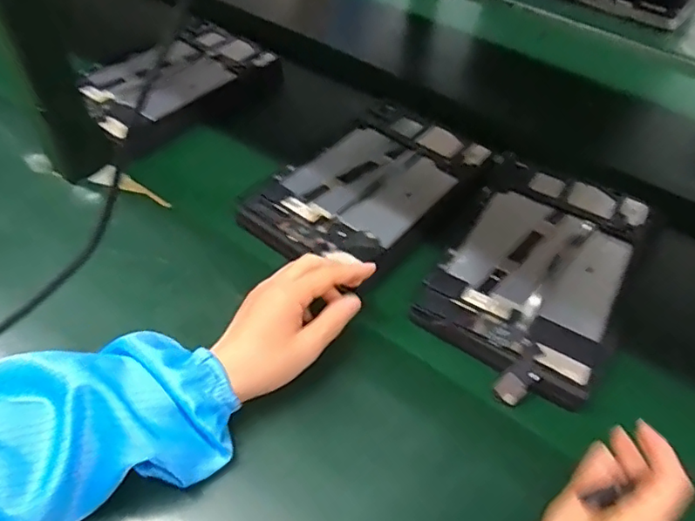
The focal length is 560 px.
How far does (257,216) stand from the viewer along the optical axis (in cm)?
51.2

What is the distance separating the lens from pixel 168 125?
2.043 ft

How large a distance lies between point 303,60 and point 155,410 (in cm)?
57.2

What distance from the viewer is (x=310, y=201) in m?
0.53

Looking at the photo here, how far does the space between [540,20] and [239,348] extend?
0.78 metres

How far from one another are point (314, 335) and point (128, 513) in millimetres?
173

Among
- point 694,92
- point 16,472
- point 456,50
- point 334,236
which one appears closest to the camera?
point 16,472

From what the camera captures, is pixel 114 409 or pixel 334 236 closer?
pixel 114 409

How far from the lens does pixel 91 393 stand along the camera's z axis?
0.34 meters

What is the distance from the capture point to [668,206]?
54.3cm

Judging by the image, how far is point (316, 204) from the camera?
0.53 m

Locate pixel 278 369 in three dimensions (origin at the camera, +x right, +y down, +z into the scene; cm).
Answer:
(-4.9, 7.8, 39.6)

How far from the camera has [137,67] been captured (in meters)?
0.68

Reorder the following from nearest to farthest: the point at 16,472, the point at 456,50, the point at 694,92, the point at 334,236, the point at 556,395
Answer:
the point at 16,472 < the point at 556,395 < the point at 334,236 < the point at 694,92 < the point at 456,50

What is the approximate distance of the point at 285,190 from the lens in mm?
547

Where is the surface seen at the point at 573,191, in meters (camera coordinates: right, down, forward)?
(0.228, -0.070, 0.564)

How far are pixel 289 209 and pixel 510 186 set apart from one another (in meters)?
0.22

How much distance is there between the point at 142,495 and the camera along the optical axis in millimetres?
378

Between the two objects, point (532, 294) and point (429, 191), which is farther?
point (429, 191)

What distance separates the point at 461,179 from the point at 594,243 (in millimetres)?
140

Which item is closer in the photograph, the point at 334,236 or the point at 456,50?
the point at 334,236

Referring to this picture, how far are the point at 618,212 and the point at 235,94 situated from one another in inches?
17.43

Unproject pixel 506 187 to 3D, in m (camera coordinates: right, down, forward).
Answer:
(0.160, -0.073, 0.562)
